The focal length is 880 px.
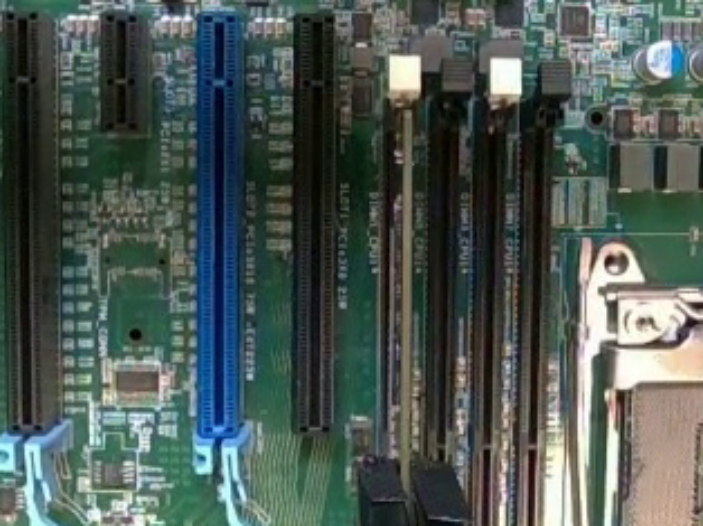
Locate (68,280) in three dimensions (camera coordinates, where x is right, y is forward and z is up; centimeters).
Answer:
(-6.3, 19.5, -0.4)

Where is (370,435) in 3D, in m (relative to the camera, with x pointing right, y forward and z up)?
(0.004, 0.201, -0.039)

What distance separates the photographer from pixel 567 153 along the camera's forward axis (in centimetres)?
19.7

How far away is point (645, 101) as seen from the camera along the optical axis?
19.7 cm

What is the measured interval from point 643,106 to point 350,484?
108 mm

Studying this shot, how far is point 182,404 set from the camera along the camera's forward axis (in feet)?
0.65

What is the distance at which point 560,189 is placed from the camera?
7.79 inches

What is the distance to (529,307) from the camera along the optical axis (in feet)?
0.65

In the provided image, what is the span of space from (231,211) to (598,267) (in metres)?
0.08

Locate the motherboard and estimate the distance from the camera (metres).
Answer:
(148,265), 0.196 metres

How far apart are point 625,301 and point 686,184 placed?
0.03 metres

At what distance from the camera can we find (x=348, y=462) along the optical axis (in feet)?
0.66

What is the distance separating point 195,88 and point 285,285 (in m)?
0.05

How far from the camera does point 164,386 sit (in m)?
0.20

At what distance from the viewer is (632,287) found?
0.20m
